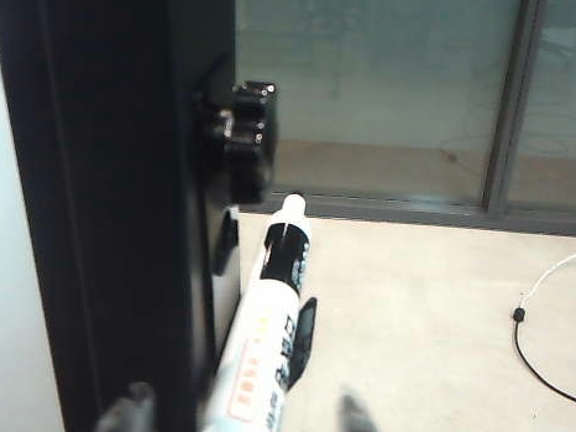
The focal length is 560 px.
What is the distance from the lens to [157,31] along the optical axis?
0.08 meters

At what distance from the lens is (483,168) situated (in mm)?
1706

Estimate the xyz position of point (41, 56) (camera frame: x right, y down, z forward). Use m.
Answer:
(-0.038, -0.025, 0.087)

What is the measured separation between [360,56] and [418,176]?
42.0 cm

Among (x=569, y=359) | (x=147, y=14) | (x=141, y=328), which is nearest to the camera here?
(x=147, y=14)

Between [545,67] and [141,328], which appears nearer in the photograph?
[141,328]

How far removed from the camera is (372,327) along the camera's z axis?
136.8 cm

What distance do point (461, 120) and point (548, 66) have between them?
0.888ft

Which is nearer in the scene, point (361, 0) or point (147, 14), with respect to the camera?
point (147, 14)

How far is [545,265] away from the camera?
1.67 meters

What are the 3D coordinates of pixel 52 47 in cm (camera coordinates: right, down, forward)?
(-3.6, -2.5, 8.5)

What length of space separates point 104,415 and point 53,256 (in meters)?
0.04

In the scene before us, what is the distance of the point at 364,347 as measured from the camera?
1.30m

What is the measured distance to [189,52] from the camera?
8.6 centimetres

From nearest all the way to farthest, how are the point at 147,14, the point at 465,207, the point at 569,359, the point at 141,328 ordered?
1. the point at 147,14
2. the point at 141,328
3. the point at 569,359
4. the point at 465,207

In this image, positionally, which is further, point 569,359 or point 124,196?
point 569,359

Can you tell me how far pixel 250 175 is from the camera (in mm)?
104

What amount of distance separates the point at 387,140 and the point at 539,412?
0.82 meters

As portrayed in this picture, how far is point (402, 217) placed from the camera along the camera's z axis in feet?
5.81

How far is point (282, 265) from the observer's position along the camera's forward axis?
149mm

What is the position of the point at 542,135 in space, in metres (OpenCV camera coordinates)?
(0.753, -0.238, 1.649)

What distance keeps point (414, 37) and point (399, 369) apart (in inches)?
34.20

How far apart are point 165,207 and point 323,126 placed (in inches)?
62.22
